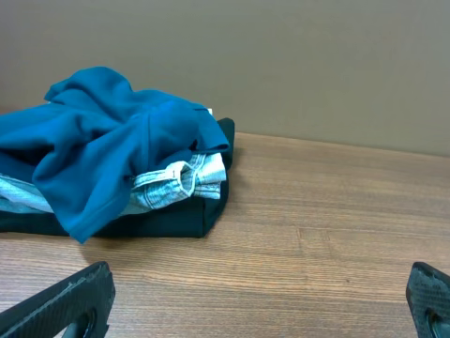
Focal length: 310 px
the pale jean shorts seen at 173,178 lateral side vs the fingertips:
left
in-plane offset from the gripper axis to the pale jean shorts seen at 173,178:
left: 8.8cm; down: 6.9cm
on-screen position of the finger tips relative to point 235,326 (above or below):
above
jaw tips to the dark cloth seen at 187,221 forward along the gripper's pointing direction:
20.8cm
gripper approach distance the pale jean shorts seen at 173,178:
19.7cm
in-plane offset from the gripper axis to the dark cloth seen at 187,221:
left: 8.3cm; down: 12.7cm
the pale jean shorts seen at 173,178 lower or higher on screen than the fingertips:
higher
